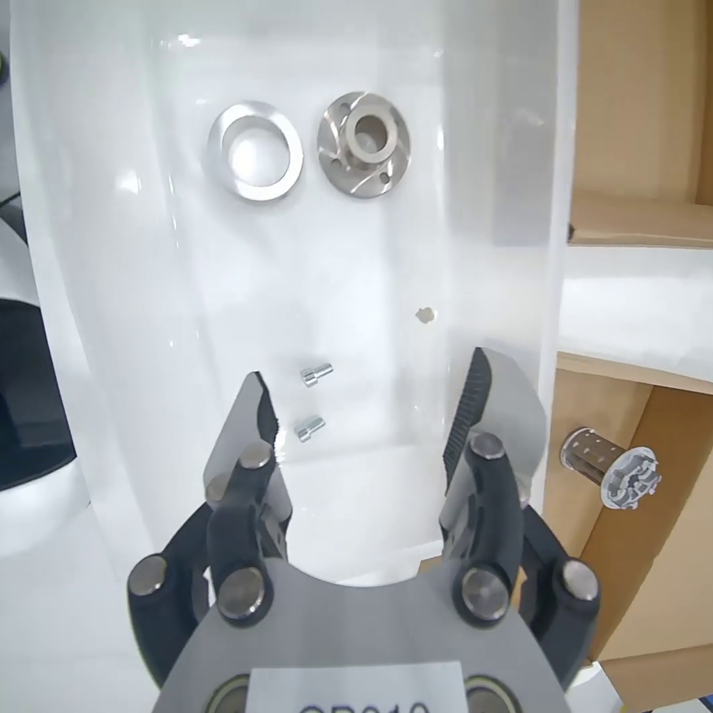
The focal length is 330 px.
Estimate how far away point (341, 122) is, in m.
0.185
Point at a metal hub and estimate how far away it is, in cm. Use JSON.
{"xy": [364, 144], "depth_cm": 19.0}
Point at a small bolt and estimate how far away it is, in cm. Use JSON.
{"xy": [310, 375], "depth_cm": 22.9}
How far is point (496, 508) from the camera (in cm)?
7.2
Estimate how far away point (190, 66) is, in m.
0.166
